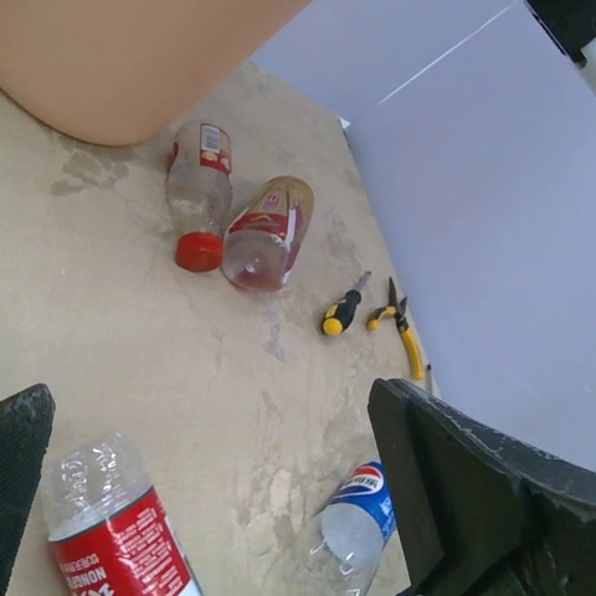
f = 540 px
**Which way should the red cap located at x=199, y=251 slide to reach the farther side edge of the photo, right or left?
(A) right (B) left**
(A) right

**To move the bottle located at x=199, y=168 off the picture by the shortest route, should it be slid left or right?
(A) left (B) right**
(A) left

